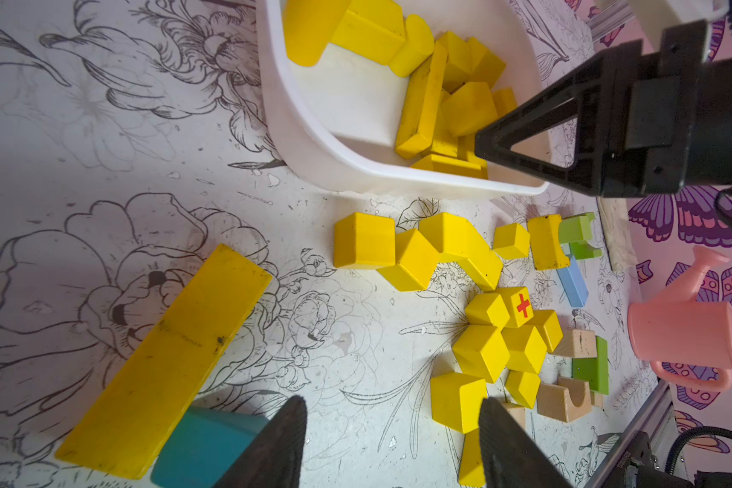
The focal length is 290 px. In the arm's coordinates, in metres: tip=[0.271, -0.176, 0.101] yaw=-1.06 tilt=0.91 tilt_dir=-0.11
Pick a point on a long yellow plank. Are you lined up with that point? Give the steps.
Long yellow plank: at (115, 443)
Going straight down, the gripper lands at: (299, 374)
Error right in the picture ≈ -0.075 m
Error up in the picture ≈ -0.015 m
Picture right, in the arm's axes = (cos(yaw), sin(yaw)) = (cos(-1.06), sin(-1.06)) = (0.489, -0.872)
Picture up, in the arm's axes = (-sin(yaw), cos(yaw)) = (0.872, 0.489)
Move = error right × picture right + error up × picture up = -0.075 × (0.489, -0.872) + (-0.015) × (0.872, 0.489) = (-0.050, 0.058) m
New position = tip + move = (0.271, -0.176) + (-0.050, 0.058) = (0.221, -0.118) m
Distance to move = √((-0.050)² + 0.058²) = 0.077 m
Lined up (within 0.02 m)? 0.077 ≥ 0.02, so no
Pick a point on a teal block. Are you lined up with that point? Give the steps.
Teal block: at (211, 435)
Going straight down, the gripper lands at: (299, 374)
Error right in the picture ≈ -0.043 m
Error up in the picture ≈ -0.018 m
Picture right, in the arm's axes = (cos(yaw), sin(yaw)) = (cos(-1.06), sin(-1.06)) = (0.489, -0.872)
Picture up, in the arm's axes = (-sin(yaw), cos(yaw)) = (0.872, 0.489)
Move = error right × picture right + error up × picture up = -0.043 × (0.489, -0.872) + (-0.018) × (0.872, 0.489) = (-0.037, 0.029) m
New position = tip + move = (0.271, -0.176) + (-0.037, 0.029) = (0.234, -0.147) m
Distance to move = √((-0.037)² + 0.029²) = 0.047 m
Lined up (within 0.02 m)? 0.047 ≥ 0.02, so no
